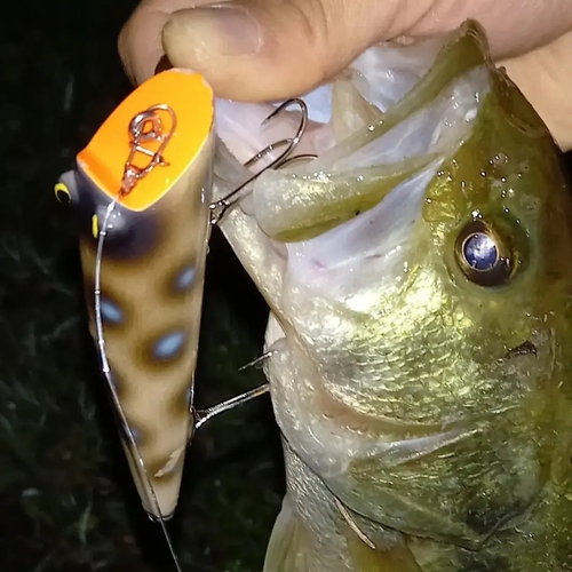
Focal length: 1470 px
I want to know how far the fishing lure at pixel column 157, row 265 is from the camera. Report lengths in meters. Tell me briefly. The fishing lure at pixel column 157, row 265 is at a depth of 0.303 meters.
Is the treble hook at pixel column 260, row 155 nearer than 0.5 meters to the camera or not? Yes
